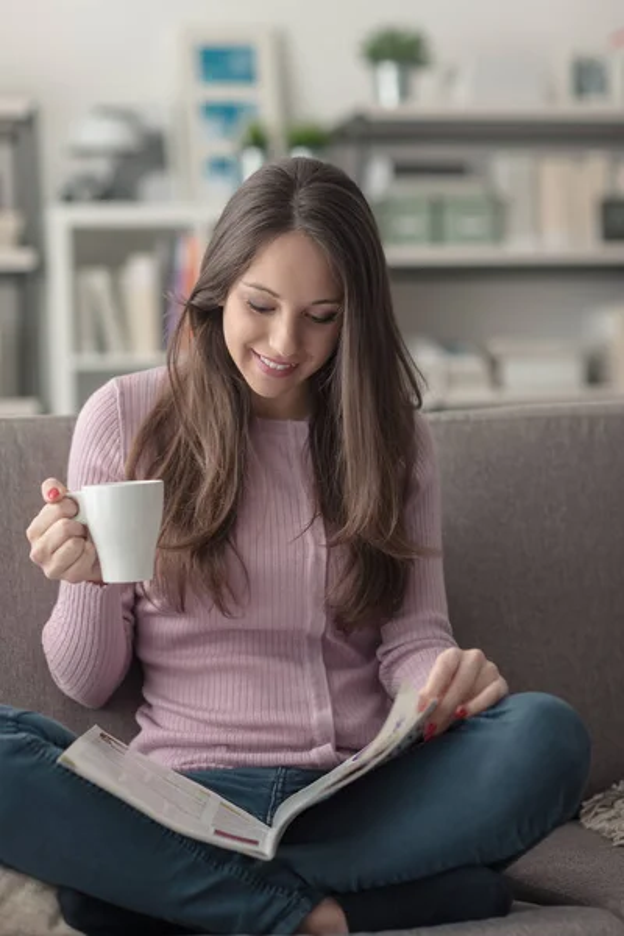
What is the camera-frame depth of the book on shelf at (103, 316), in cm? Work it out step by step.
Edge pixels: (99, 266), (101, 354)
True size across the line of sight ≈ 23.6 cm
Size in the image = √((101 - 99)² + (354 - 266)²) = 88 px
Focal length ≈ 1570 px
Depth = focal length × true size / size in the image = 1570 × 23.6 / 88 = 421.0 cm
